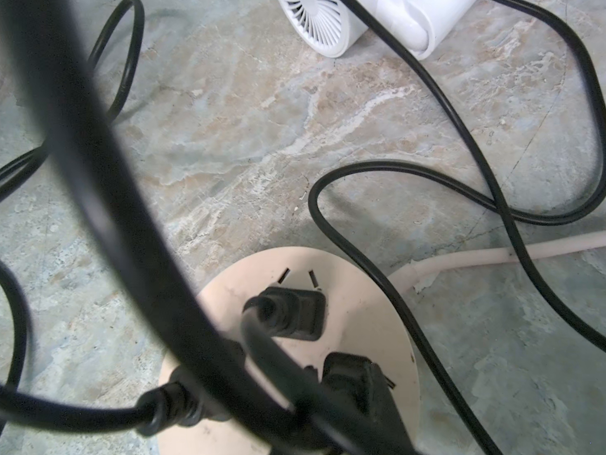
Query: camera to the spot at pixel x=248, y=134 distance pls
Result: Roughly 0.181 m
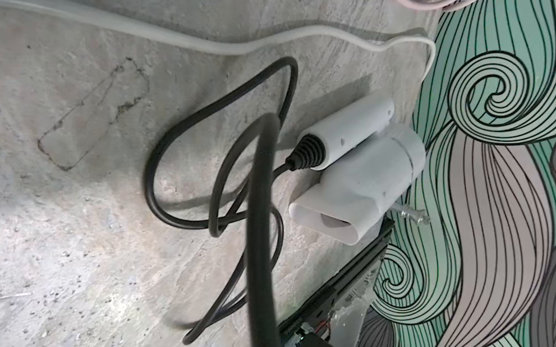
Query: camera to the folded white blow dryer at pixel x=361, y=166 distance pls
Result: Roughly 0.334 m
